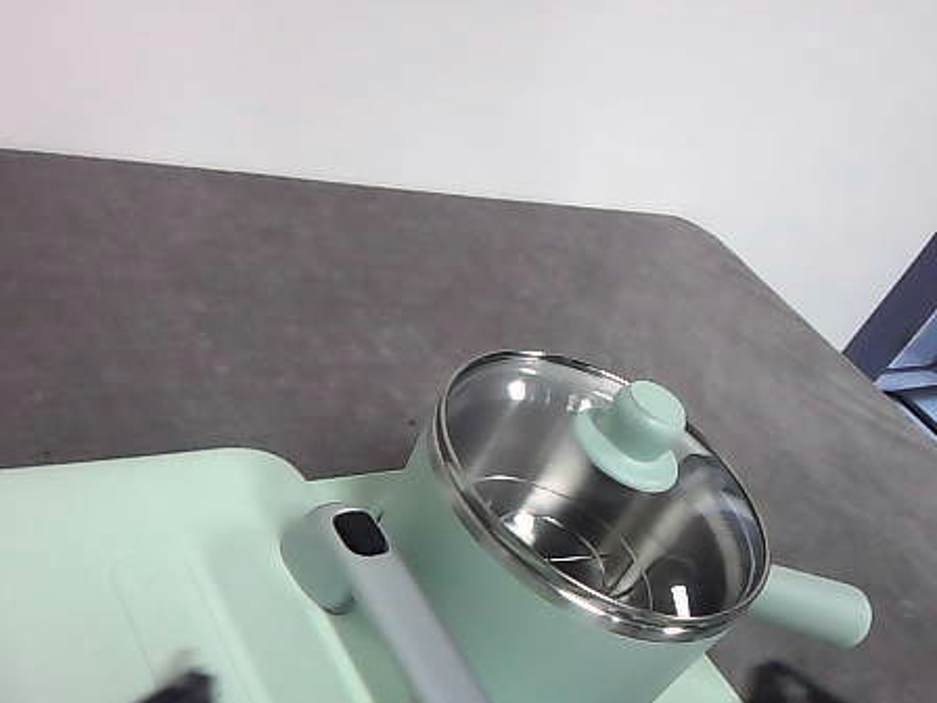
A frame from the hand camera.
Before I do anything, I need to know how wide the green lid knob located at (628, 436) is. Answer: 4.2cm
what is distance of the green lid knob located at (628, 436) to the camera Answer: 37.4cm
